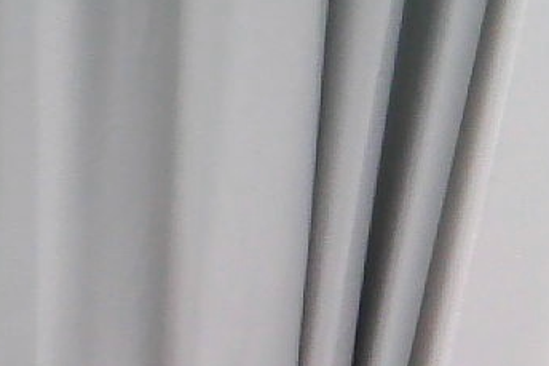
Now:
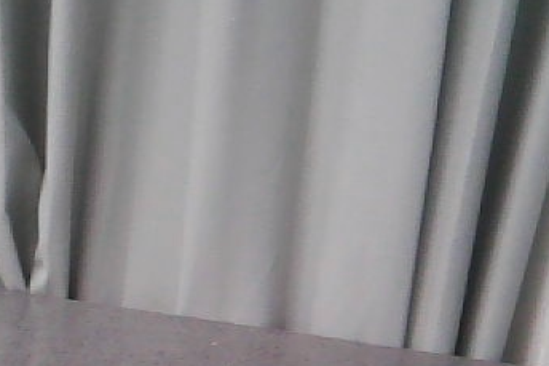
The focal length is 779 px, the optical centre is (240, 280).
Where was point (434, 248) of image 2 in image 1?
[316, 350]
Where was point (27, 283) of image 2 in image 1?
out of view
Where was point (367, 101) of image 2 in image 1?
[233, 203]
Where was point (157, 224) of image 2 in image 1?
[3, 349]
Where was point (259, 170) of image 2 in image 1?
[118, 283]
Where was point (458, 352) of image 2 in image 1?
out of view
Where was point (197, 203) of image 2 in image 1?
[49, 327]
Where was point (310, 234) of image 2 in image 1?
[181, 343]
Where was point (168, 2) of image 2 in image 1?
out of view
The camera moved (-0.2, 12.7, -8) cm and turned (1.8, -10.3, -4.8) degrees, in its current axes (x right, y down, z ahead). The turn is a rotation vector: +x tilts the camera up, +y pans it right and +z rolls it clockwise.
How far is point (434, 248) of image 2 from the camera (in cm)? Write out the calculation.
Match in image 1: (316, 350)
Lens distortion: small
Corrected for the turn = (316, 350) rotated by (-1.8, 10.3, 4.8) degrees = (454, 390)
Disparity in y = 390 - 248 = 142 px
Pixels from centre = 390 - 280 = 110 px
Depth = (focal length · move down - pixels from centre · move ahead) / disparity = (779 · 12.7 - 110 · (-8)) / 142 = (9893.3 - (-880)) / 142 = 10773.3 / 142 = 75.9 cm
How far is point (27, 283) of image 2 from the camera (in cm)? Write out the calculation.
Match in image 1: out of view, so can't triangulate
Depth by eye ≈ 80.9 cm
